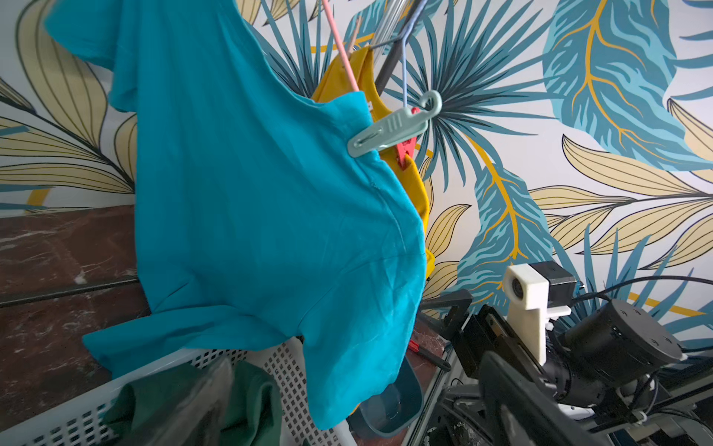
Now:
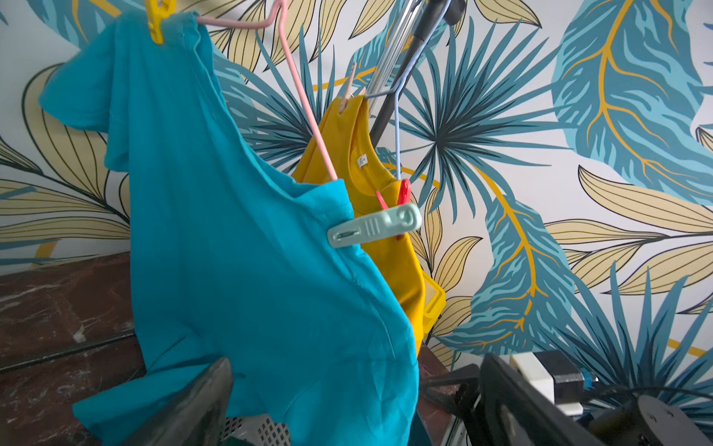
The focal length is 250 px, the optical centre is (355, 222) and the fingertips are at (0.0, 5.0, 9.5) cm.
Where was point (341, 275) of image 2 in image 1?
[358, 183]
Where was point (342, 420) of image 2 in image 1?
[355, 314]
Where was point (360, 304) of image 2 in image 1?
[375, 207]
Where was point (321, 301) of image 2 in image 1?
[337, 213]
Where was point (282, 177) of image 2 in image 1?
[300, 97]
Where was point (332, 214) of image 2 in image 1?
[353, 123]
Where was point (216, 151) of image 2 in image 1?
[235, 72]
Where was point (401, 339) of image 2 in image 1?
[412, 233]
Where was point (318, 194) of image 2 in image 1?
[341, 103]
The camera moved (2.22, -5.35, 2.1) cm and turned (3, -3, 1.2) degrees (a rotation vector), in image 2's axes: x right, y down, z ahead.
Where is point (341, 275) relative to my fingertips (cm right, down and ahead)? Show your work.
Match in image 1: (358, 183)
Lens distortion: small
Corrected for the turn = (358, 183) rotated by (-3, 3, -1.2) degrees = (370, 196)
Parallax in y = 196 - 275 = -79 px
Pixels from centre = 196 - 222 = -26 px
Depth = (focal length * move down - pixels from centre * move ahead) / parallax = (250 * (-5.35) - (-26) * 2.1) / (-79) = (-1337.5 - (-54.6)) / (-79) = -1282.9 / (-79) = 16.2 cm
Right of the camera ~ -0.9 cm
Down from the camera ~ 3.3 cm
Offset = (right, down, depth) - fingertips = (-0.9, 3.3, 16.2) - (0.0, 5.0, 9.5) = (-0.9, -1.7, 6.7) cm
Between the fingers? no
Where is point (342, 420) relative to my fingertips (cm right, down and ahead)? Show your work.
Match in image 1: (355, 314)
Lens distortion: small
Corrected for the turn = (355, 314) rotated by (-3, 3, -1.2) degrees = (370, 329)
Parallax in y = 329 - 420 = -91 px
Pixels from centre = 329 - 222 = 107 px
Depth = (focal length * move down - pixels from centre * move ahead) / parallax = (250 * (-5.35) - 107 * 2.1) / (-91) = (-1337.5 - 224.7) / (-91) = -1562.2 / (-91) = 17.2 cm
Right of the camera ~ -0.9 cm
Down from the camera ~ 12.8 cm
Offset = (right, down, depth) - fingertips = (-0.9, 12.8, 17.2) - (0.0, 5.0, 9.5) = (-0.9, 7.8, 7.7) cm
Between the fingers? no
